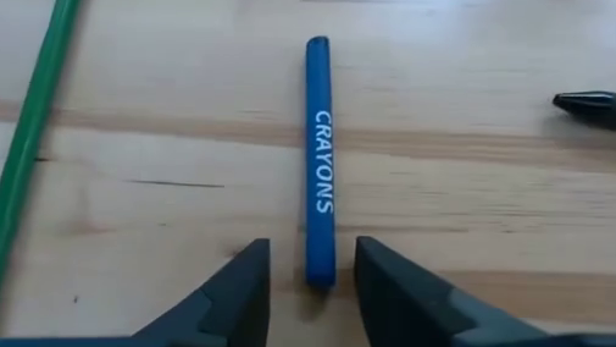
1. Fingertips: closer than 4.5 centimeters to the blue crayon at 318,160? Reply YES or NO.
YES
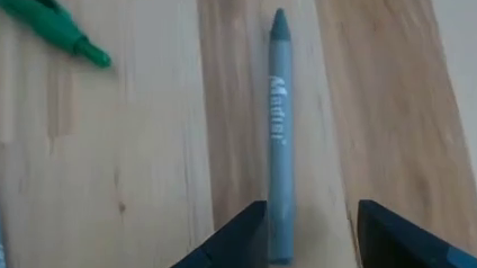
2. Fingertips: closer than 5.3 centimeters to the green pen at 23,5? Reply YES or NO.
NO
